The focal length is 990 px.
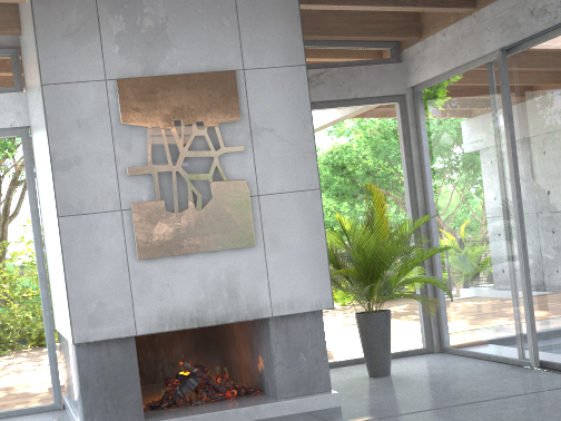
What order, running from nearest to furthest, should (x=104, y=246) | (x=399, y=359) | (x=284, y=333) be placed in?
(x=104, y=246)
(x=284, y=333)
(x=399, y=359)

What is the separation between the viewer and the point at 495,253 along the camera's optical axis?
8.98 meters

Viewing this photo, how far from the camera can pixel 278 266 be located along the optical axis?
25.0 ft

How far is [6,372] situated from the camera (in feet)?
29.7

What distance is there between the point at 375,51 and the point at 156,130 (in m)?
3.62

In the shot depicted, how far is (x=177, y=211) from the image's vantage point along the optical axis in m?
7.39

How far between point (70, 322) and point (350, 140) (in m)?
4.05

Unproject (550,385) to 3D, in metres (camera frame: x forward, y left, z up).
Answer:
(7.62, -2.07, -1.35)

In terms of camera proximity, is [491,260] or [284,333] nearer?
[284,333]

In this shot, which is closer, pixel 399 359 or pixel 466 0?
pixel 466 0

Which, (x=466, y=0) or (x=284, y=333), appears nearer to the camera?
(x=284, y=333)

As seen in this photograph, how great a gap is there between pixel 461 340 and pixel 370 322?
1.33m

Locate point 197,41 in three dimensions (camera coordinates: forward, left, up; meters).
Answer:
(7.55, 0.63, 1.27)

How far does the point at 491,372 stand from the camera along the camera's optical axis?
337 inches

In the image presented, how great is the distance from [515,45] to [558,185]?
4.07 feet

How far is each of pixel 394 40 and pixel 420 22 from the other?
0.29 metres

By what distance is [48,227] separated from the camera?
831cm

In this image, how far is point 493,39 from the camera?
8571mm

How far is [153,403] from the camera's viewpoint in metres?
8.04

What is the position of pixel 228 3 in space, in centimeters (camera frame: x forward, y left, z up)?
(764, 40, 157)

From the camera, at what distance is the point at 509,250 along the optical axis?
875 cm

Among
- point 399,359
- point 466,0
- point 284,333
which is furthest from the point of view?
point 399,359

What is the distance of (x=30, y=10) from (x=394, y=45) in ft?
13.9
